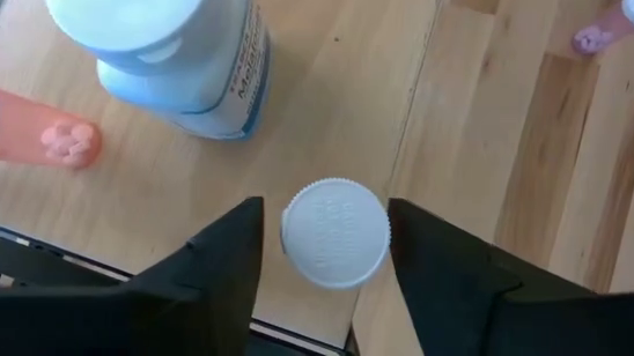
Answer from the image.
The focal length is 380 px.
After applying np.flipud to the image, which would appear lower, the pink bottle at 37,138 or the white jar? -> The white jar
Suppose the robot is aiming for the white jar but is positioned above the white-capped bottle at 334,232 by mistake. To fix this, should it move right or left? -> Left
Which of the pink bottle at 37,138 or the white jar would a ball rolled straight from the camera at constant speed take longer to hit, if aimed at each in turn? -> The pink bottle
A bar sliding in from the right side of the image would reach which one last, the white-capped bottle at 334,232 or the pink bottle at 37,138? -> The pink bottle
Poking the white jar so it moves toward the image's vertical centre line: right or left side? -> Left
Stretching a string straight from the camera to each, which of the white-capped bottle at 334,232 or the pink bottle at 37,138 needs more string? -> The pink bottle
